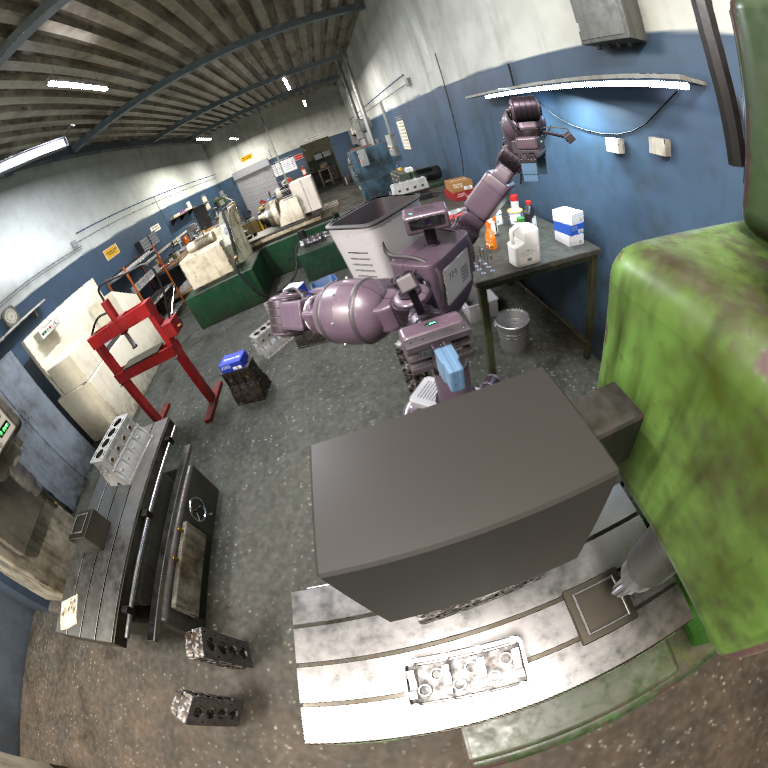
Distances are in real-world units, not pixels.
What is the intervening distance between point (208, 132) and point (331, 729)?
14.707m

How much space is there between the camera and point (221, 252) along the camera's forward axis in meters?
4.324

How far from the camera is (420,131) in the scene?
4127 millimetres

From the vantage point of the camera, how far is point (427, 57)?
262.9 centimetres

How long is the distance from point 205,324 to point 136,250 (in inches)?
116.72

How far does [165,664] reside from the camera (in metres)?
1.392

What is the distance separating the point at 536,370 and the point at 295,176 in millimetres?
14360

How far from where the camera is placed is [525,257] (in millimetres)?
1744

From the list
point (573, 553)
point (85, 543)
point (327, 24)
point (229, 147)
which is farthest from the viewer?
point (229, 147)

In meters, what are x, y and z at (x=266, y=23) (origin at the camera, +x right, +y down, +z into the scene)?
(-1.717, -5.269, 2.992)

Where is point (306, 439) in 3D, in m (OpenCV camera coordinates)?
(-0.576, 0.413, 2.556)

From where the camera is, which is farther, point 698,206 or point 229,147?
point 229,147

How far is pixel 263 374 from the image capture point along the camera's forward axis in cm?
313.5

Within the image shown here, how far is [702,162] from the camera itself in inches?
30.97

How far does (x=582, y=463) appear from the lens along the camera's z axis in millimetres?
239

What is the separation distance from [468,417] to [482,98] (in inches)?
125.02

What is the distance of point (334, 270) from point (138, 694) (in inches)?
206.08

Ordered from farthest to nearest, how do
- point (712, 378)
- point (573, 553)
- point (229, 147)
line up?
point (229, 147), point (573, 553), point (712, 378)

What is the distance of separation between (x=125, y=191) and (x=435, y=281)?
8024 millimetres

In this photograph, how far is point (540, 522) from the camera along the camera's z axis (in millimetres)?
241

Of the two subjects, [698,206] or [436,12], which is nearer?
[698,206]

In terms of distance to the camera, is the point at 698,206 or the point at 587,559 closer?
the point at 587,559

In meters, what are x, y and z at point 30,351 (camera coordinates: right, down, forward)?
(-4.094, -0.376, 2.598)
